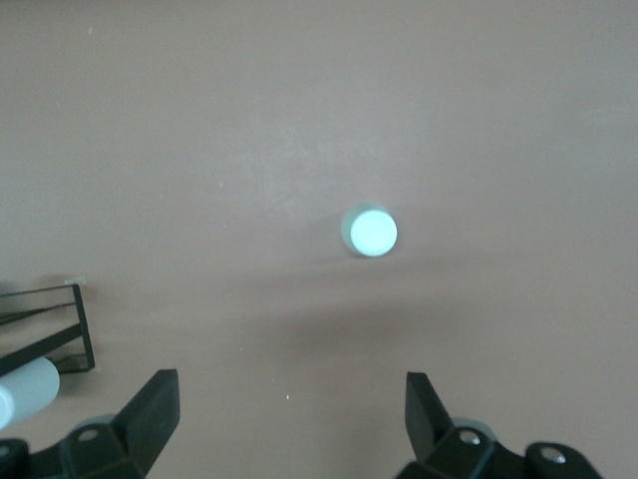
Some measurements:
Find the distance between the surface at (615, 433) and the camera. (Unit: meters) Return JSON.
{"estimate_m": 0.571}
What depth does the camera see the surface at (146, 268) at, in meters? Return JSON.
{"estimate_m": 0.557}
What is the depth value of the surface at (456, 170), in meters? Return JSON.
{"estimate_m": 0.537}
